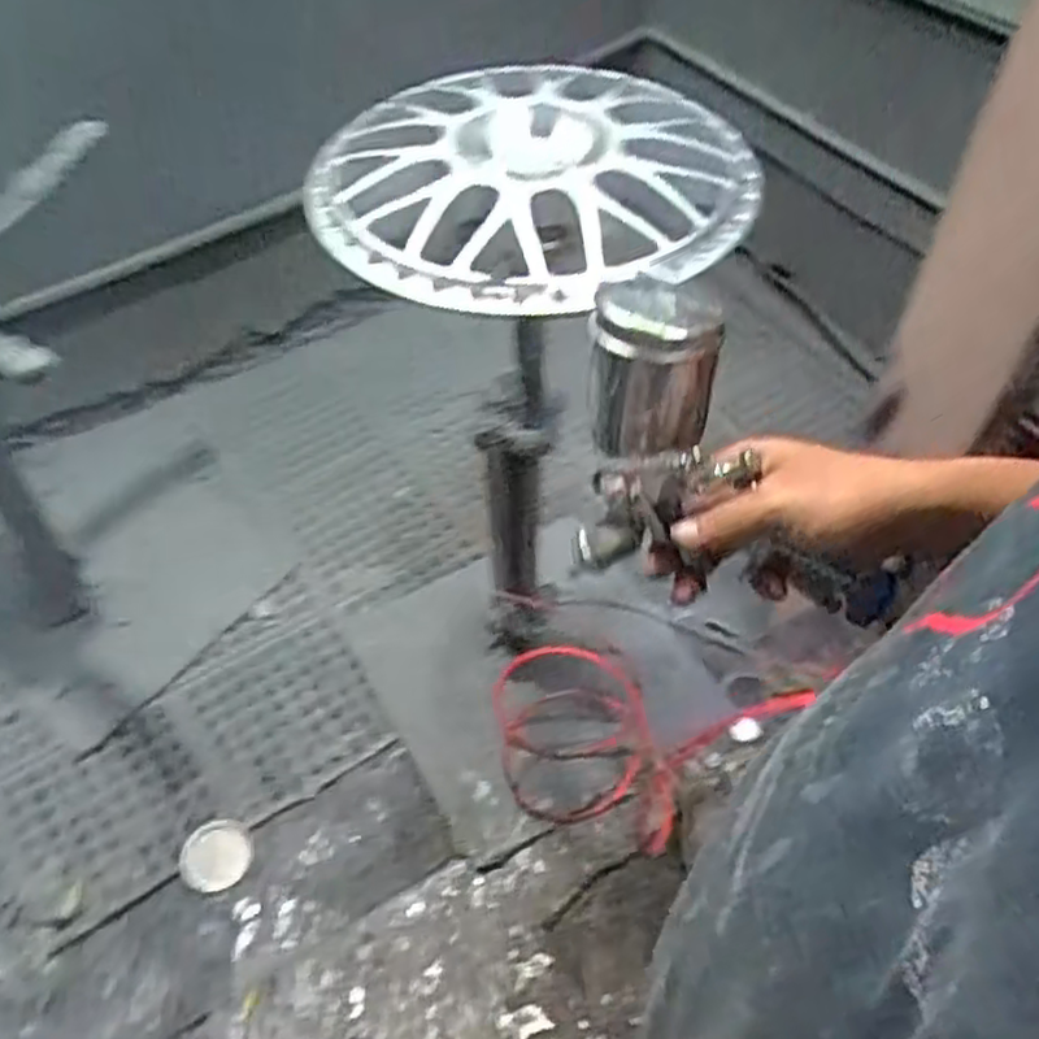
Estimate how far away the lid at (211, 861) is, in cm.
140.6
